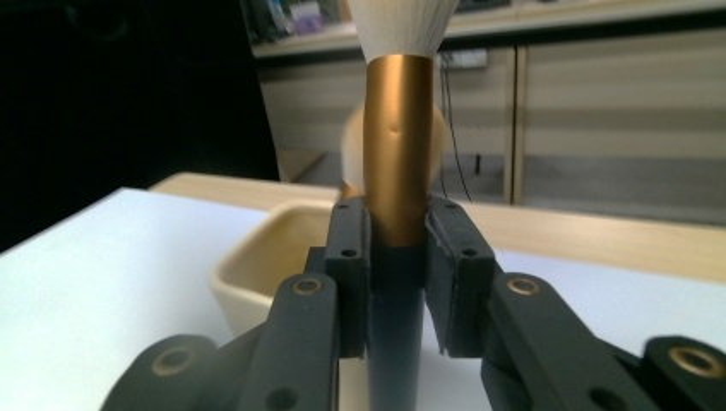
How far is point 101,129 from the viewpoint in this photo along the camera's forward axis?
1283mm

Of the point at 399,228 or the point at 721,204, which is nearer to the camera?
the point at 399,228

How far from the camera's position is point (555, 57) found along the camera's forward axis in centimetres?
117.6

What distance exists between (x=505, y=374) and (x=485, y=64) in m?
1.360

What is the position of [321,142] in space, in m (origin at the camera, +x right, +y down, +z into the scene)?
(-0.186, -0.291, 1.716)

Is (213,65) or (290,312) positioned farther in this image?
(213,65)

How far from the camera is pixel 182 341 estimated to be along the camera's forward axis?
60 mm

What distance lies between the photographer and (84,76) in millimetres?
1222

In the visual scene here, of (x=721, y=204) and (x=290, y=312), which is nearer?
(x=290, y=312)

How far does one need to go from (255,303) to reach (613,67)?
4.424ft

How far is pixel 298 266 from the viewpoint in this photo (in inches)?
9.63

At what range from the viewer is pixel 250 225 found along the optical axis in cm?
43.7

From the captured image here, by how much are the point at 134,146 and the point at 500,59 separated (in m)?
1.357

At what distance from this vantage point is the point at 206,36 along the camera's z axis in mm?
1299

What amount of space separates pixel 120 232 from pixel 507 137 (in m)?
1.268

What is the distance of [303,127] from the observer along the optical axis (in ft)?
5.591

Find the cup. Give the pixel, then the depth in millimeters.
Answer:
(274, 264), 226 millimeters

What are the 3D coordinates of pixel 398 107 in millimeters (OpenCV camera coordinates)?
(9, -24, 90)
